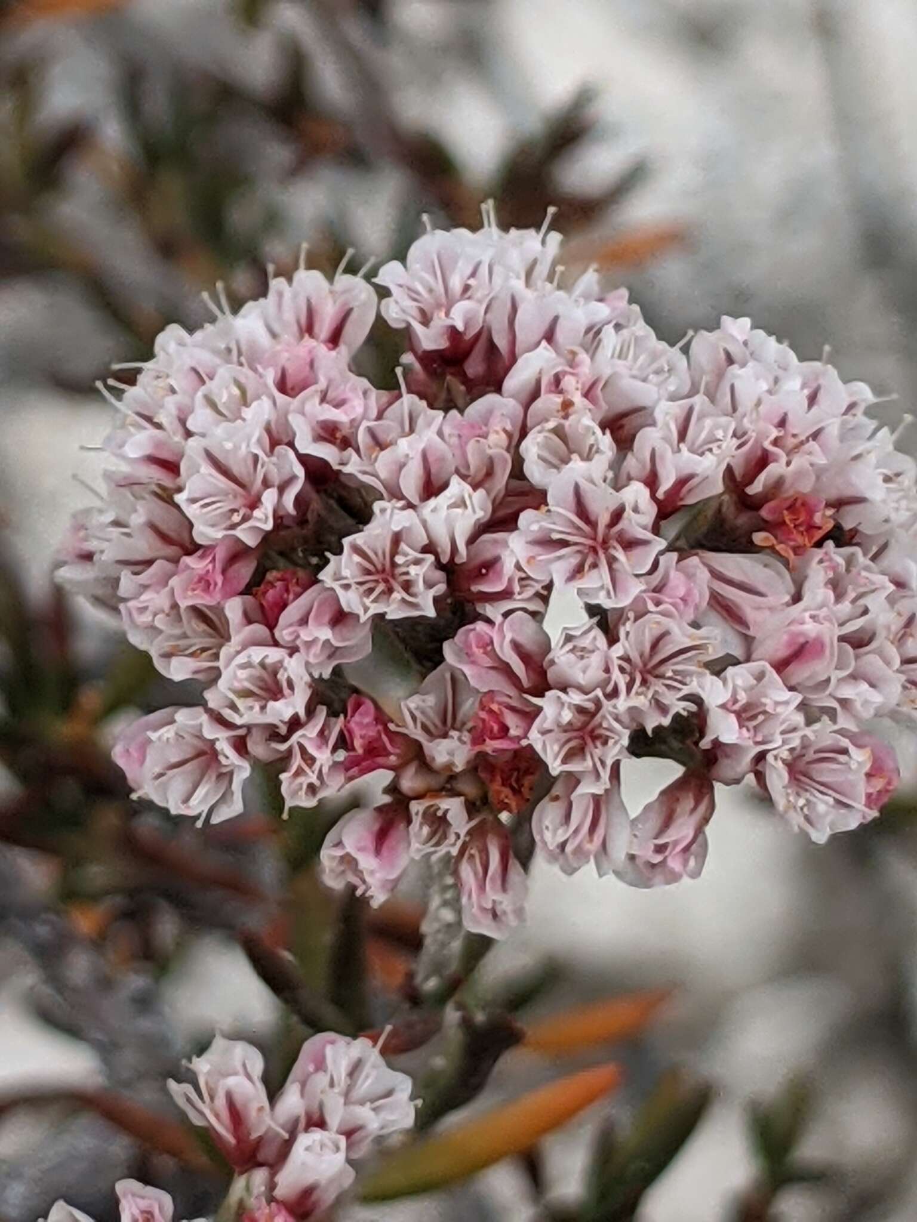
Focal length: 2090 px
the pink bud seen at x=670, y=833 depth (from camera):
5.6 centimeters
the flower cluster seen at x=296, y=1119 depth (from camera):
5.7 centimeters
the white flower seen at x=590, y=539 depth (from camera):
5.4 centimeters
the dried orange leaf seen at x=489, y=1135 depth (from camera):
6.8 centimeters
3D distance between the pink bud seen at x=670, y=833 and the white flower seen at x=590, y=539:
0.8 centimeters
